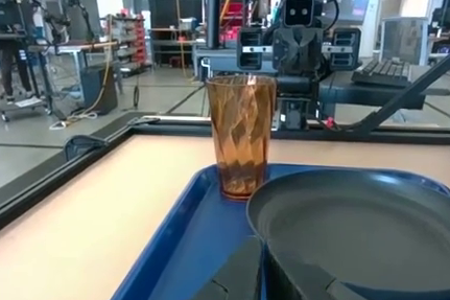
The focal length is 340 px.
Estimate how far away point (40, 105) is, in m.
4.303
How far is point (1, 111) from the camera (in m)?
4.032
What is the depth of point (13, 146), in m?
3.198
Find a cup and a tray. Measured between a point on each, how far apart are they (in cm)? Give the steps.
Cup: pixel (241, 94), depth ≈ 41.0 cm
Tray: pixel (204, 230), depth ≈ 41.5 cm
Offset in the image plane ≈ 17.1 cm
Depth offset = 41.5 - 41.0 = 0.5 cm
Distance = sqrt(offset in the image plane^2 + depth offset^2) = sqrt(17.1^2 + 0.5^2) = 17.1 cm
